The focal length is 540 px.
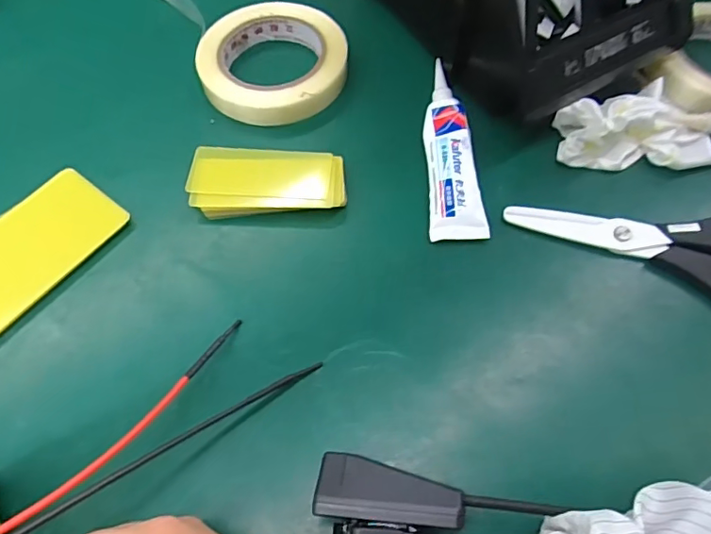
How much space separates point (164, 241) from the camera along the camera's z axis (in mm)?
364

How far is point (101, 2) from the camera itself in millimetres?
490

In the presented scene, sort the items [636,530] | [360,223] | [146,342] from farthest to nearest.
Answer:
[360,223] > [146,342] > [636,530]

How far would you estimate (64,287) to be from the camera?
34.9 centimetres

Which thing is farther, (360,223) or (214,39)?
(214,39)

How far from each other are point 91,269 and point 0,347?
6.9 cm

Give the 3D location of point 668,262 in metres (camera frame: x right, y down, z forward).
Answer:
(0.196, -0.003, 0.338)

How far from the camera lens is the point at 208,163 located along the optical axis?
0.38m

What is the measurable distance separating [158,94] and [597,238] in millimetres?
342

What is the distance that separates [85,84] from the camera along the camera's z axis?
0.43 metres

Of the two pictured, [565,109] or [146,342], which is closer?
[146,342]

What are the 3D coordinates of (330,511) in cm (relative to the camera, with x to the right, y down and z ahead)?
(-1.2, 11.5, 25.2)

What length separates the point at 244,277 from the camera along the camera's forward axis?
0.35 meters

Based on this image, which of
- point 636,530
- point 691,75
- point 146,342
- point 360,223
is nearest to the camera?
point 636,530

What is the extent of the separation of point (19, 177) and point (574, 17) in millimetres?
424

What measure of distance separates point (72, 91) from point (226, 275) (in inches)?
8.56

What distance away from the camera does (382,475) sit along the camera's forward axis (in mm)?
256

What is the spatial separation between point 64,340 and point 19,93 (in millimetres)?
228

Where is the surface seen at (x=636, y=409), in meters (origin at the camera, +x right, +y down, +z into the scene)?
(0.171, 0.087, 0.327)

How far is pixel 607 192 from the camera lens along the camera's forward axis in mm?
374

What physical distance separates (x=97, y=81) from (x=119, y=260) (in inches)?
6.88

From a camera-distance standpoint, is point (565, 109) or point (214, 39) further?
point (214, 39)

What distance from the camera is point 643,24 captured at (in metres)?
0.37
